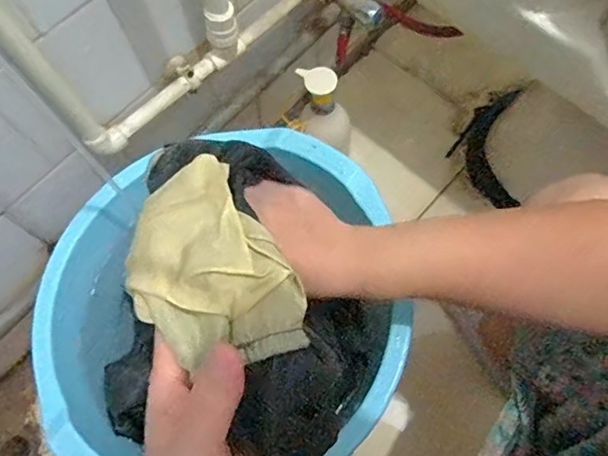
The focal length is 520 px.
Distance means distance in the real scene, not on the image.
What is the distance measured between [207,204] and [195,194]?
1.1 cm

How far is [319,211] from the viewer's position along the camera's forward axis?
386 millimetres

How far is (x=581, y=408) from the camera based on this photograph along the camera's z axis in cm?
40.4

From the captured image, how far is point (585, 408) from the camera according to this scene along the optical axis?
40.2cm

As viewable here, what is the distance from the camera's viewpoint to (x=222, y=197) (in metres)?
0.276

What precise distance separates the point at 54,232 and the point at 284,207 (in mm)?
436

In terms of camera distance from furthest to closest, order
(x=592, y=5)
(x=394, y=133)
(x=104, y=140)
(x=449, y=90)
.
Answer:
(x=394, y=133), (x=449, y=90), (x=104, y=140), (x=592, y=5)

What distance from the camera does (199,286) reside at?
0.247 metres

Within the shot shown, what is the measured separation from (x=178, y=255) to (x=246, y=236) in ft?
0.113

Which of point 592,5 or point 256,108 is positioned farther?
point 256,108

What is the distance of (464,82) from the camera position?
97.9 centimetres

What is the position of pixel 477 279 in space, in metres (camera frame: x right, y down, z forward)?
(0.120, 0.035, 0.353)

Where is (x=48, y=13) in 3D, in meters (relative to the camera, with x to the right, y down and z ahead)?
(-0.234, -0.197, 0.488)

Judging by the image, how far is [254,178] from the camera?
390 mm

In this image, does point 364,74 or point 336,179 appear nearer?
point 336,179

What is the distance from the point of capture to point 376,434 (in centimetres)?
78.2

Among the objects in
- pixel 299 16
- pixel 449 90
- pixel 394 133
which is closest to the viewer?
pixel 299 16

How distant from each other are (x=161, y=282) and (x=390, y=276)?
17.3 cm

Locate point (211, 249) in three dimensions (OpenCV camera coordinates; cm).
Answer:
(-4.5, 1.1, 25.8)

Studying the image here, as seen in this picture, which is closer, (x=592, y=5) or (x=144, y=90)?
(x=592, y=5)

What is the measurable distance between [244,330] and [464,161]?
0.792 meters

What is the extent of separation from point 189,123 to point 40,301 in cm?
35.9

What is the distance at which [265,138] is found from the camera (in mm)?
532
